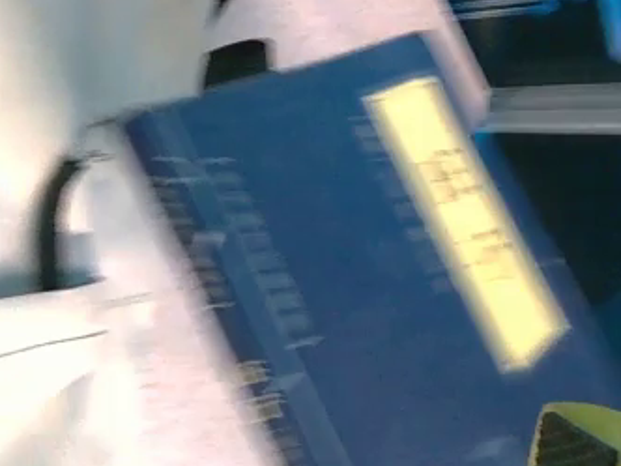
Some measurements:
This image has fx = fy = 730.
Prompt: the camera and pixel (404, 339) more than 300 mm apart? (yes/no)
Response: No.

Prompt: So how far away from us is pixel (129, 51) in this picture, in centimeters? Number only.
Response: 28.8

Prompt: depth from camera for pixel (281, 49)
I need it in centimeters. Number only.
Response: 46.4

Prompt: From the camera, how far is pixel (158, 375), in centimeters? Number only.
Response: 38.1

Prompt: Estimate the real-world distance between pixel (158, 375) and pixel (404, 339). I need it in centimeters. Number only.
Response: 21.4

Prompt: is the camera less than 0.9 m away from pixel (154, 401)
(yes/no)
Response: Yes.

